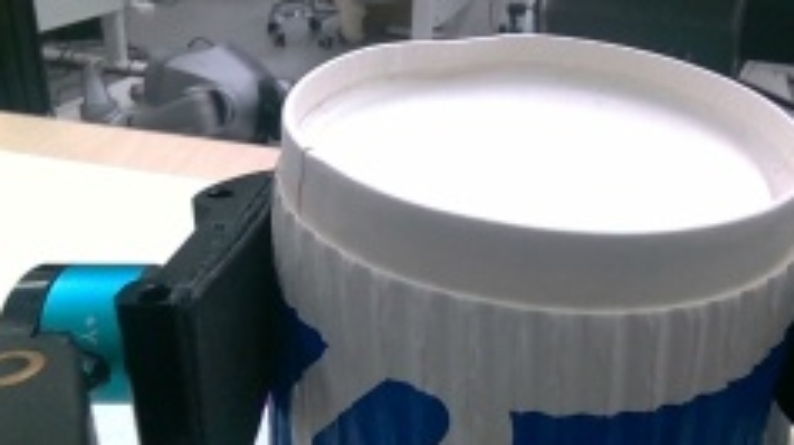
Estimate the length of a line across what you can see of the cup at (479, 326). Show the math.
Real size ≈ 5.2 cm
Opposite edges: (305, 324), (784, 330)
Size in the image = √((784 - 305)² + (330 - 324)²) = 479 px
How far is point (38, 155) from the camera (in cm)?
53.6
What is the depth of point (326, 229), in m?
0.07
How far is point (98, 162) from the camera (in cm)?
53.8
